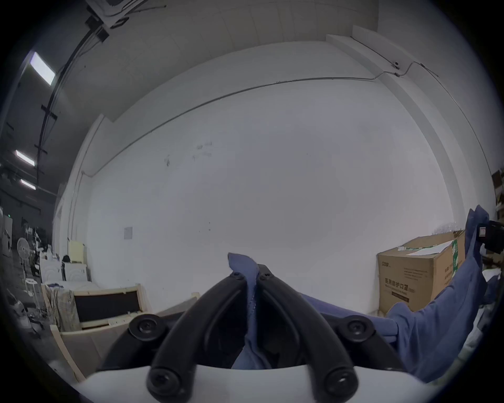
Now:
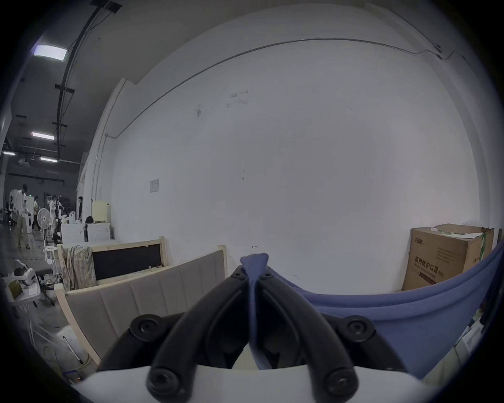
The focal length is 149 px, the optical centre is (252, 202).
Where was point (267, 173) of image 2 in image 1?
[231, 224]
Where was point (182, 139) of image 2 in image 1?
[153, 188]
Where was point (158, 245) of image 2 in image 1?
[135, 292]
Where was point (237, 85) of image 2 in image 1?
[203, 136]
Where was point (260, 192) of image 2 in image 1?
[225, 242]
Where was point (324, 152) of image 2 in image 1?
[282, 200]
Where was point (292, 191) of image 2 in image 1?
[254, 239]
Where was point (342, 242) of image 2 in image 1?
[307, 281]
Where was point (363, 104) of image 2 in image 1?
[319, 146]
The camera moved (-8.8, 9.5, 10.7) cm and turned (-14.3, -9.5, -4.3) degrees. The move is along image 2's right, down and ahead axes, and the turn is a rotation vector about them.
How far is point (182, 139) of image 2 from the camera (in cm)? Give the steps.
Match in image 1: (153, 188)
Lens distortion: too large to triangulate
Estimated depth ≈ 157.3 cm
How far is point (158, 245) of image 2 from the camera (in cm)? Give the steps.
Match in image 1: (135, 292)
Lens distortion: too large to triangulate
Estimated depth ≈ 146.6 cm
